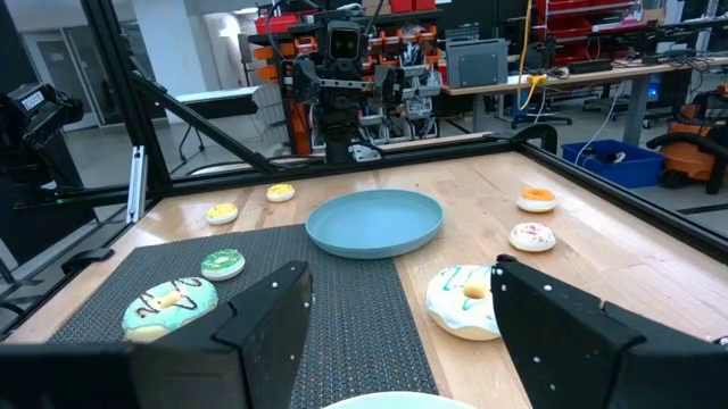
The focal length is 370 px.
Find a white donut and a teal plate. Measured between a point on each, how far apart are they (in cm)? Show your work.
White donut: pixel (463, 314), depth ≈ 29.3 cm
Teal plate: pixel (370, 225), depth ≈ 50.6 cm
Difference across the image ≈ 9.4 cm
Depth difference = 50.6 − 29.3 = 21.3 cm
Distance = √(difference across the image² + depth difference²) = √(9.4² + 21.3²) = 23.3 cm
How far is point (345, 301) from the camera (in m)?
0.36
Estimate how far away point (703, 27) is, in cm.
325.3
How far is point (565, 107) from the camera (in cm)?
429.1
